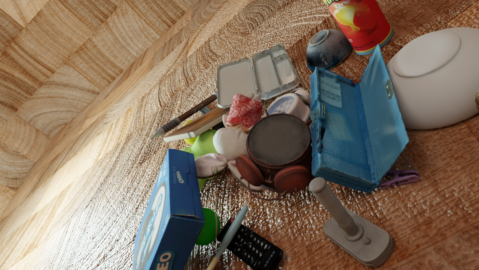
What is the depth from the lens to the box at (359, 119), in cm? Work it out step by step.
Edge pixels: (376, 46), (375, 187)
Actual size across the line of sight: about 20.7 cm
Size in the image = sqrt((376 - 375)^2 + (187 - 46)^2) = 141 px
Focal length: about 340 px
Distance = focal length * actual size / size in the image = 340 * 20.7 / 141 = 49.9 cm
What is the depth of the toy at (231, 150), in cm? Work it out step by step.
Edge pixels: (219, 128), (263, 191)
Actual size across the line of sight: about 14.4 cm
Size in the image = sqrt((263 - 219)^2 + (191 - 128)^2) = 77 px
Distance = focal length * actual size / size in the image = 340 * 14.4 / 77 = 63.6 cm
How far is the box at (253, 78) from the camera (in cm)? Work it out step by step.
Edge pixels: (216, 92), (292, 64)
Actual size across the line of sight: about 19.0 cm
Size in the image = sqrt((292 - 216)^2 + (92 - 64)^2) = 81 px
Distance = focal length * actual size / size in the image = 340 * 19.0 / 81 = 79.8 cm
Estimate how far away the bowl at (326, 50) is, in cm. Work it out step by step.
Edge pixels: (306, 50), (352, 50)
Actual size across the line of sight: about 10.1 cm
Size in the image = 352 - 306 = 46 px
Distance = focal length * actual size / size in the image = 340 * 10.1 / 46 = 74.7 cm
